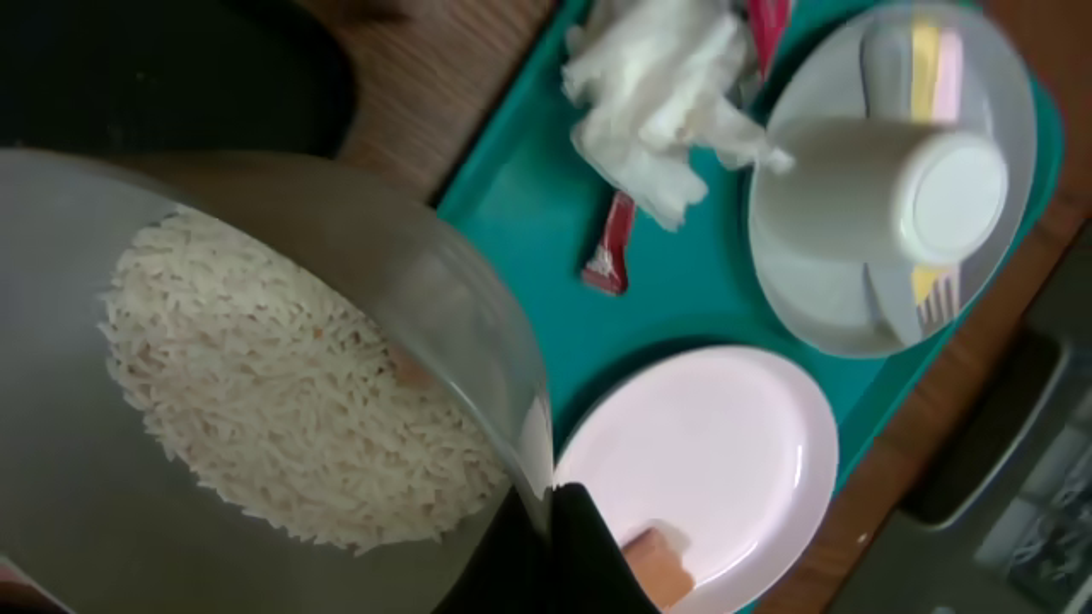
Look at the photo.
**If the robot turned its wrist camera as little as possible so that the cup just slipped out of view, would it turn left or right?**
left

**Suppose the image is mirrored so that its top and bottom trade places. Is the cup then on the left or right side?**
right

